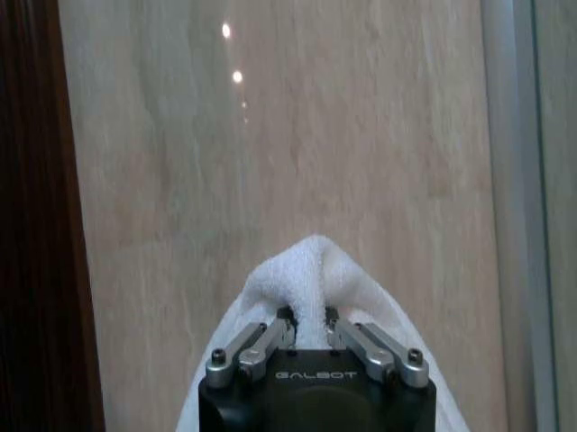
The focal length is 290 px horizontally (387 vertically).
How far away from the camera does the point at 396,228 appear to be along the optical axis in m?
0.329

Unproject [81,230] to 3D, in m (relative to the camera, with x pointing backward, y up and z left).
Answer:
(-0.301, -0.008, 0.216)

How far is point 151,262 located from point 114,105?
128 millimetres

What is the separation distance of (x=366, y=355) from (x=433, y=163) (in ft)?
0.845

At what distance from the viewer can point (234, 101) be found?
1.026ft

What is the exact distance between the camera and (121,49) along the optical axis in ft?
0.995

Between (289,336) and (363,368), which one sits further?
(289,336)

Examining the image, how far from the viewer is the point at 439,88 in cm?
32.7

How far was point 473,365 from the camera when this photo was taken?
13.38 inches

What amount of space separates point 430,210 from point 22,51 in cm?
43.0

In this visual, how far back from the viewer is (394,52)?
32.3cm

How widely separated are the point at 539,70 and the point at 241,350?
1.287 ft

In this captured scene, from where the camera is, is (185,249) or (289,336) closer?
(289,336)

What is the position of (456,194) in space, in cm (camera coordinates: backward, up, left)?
(-33.3, 2.2, -18.8)

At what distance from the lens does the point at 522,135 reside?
1.100ft

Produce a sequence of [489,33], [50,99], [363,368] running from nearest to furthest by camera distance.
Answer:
[363,368]
[50,99]
[489,33]

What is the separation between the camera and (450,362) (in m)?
0.337

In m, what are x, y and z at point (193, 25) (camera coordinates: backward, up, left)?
(-0.308, 0.154, 0.103)

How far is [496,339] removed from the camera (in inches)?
13.40

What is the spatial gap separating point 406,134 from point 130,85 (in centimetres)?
29.9

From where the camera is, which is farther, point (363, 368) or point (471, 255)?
point (471, 255)

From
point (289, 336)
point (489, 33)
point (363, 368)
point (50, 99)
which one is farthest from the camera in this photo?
point (489, 33)

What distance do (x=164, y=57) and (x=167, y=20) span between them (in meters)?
0.029
